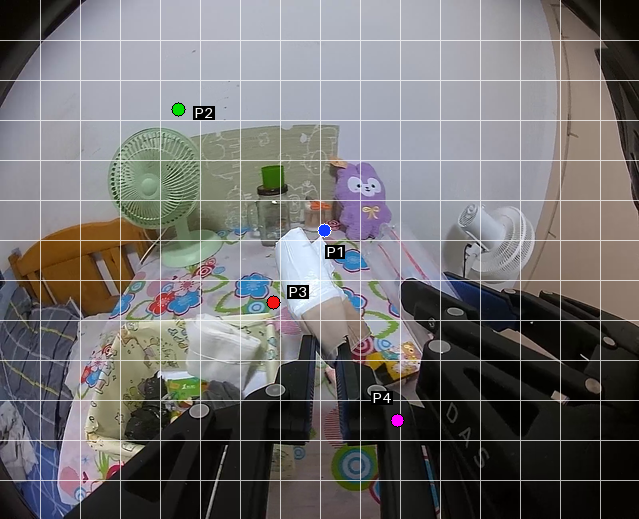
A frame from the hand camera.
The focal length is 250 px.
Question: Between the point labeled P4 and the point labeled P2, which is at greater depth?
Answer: the point labeled P2

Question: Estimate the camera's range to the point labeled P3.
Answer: 41.8 cm

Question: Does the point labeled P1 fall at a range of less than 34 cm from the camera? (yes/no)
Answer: no

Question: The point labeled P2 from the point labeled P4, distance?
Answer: 73.6 cm

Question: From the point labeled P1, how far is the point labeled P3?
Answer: 31.3 cm

